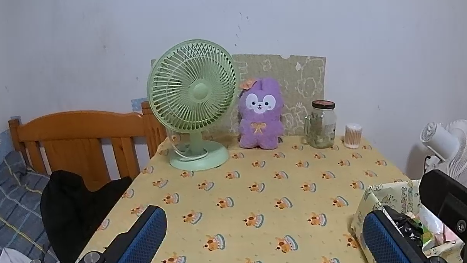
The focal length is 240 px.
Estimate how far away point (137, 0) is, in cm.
63.2
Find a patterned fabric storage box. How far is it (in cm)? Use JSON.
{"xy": [368, 202], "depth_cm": 32.2}
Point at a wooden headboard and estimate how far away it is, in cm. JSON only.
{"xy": [80, 136], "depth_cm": 75.4}
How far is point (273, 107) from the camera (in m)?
0.715
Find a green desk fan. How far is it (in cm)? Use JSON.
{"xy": [193, 102], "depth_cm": 49.6}
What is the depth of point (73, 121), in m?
0.730
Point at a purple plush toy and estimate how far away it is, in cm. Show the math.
Pixel: (260, 115)
Edges: (260, 79), (261, 148)
Apparent span = sqrt((261 - 260)**2 + (148 - 79)**2) = 69 px
True span ~ 22.3 cm
Depth = focal length * true span / apparent span = 240 * 22.3 / 69 = 77.6 cm
